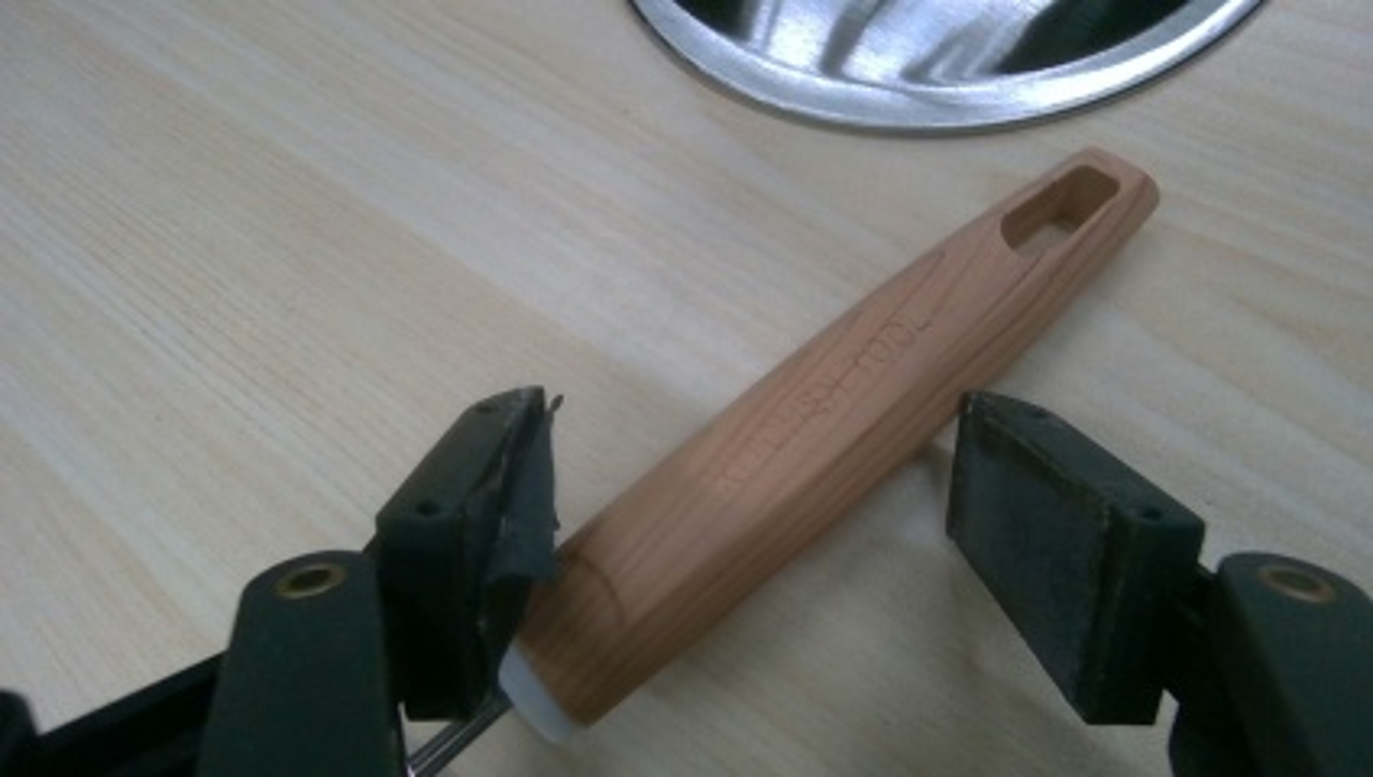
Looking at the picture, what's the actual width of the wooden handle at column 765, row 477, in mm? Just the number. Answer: 22
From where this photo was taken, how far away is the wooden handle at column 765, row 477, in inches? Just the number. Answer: 3.8
